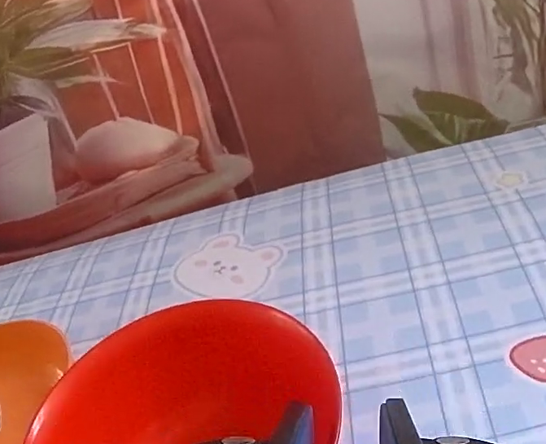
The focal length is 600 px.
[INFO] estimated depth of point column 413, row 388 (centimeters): 23
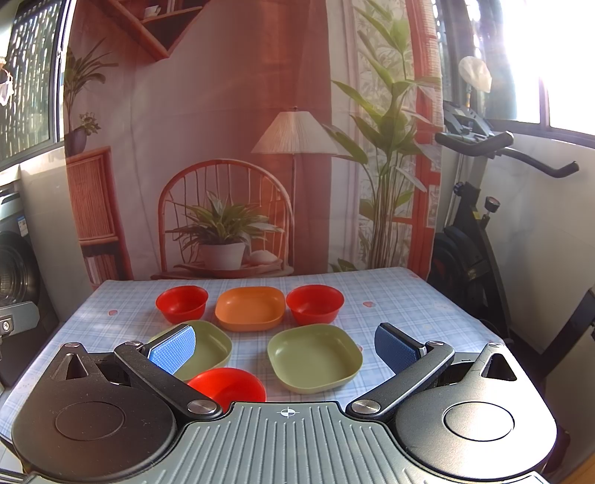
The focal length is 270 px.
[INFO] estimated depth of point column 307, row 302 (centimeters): 59
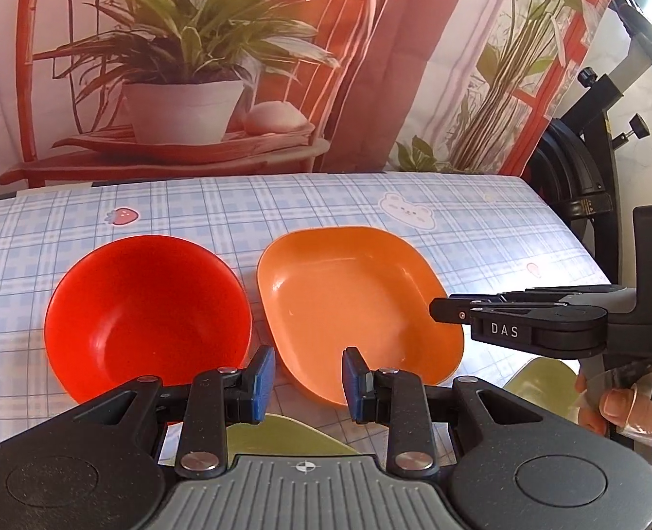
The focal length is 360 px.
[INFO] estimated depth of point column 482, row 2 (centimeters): 38
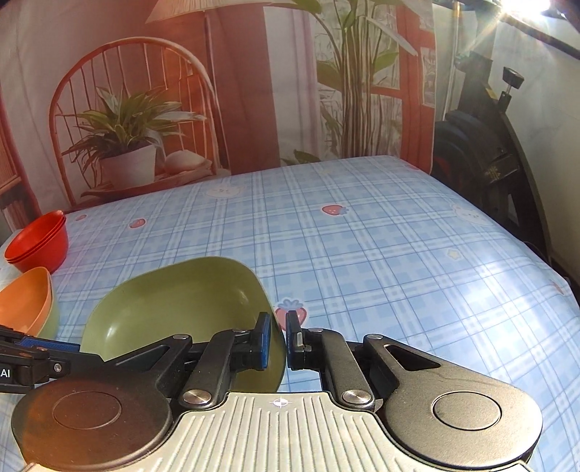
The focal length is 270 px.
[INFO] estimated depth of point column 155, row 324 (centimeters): 17
